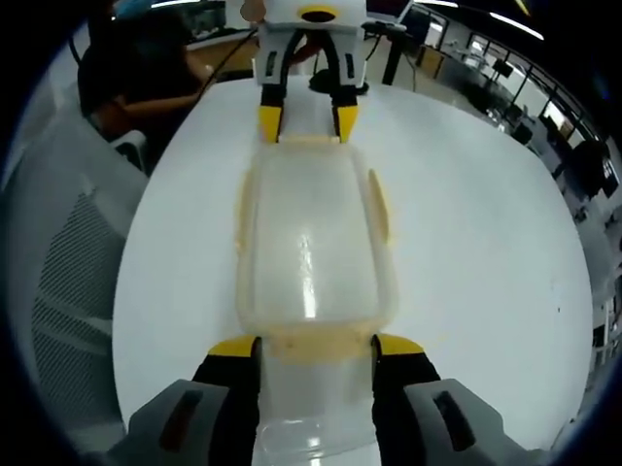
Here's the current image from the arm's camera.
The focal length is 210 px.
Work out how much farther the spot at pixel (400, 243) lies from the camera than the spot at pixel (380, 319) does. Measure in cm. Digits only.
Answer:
2.9
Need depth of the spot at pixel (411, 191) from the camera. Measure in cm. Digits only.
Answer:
18.8
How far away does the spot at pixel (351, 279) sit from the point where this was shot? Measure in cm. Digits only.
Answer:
14.2
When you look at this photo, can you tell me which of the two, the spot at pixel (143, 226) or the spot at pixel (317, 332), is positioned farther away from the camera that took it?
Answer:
spot at pixel (143, 226)
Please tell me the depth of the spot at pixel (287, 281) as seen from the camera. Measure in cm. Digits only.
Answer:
13.2
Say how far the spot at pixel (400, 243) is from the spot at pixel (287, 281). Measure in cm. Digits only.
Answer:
9.7
